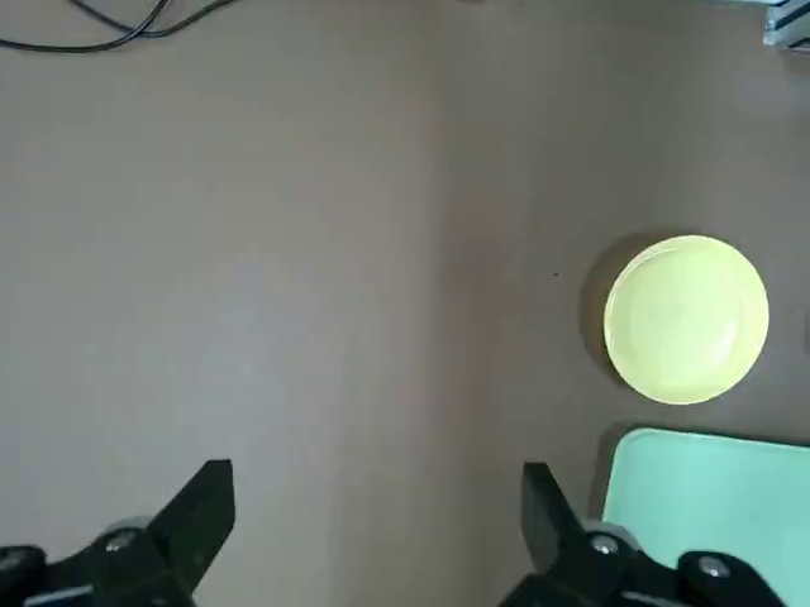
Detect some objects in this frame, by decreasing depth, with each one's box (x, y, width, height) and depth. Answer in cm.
- mint green tray: [602, 429, 208, 178], 56.4 cm
- light green bowl: [604, 235, 164, 170], 54.4 cm

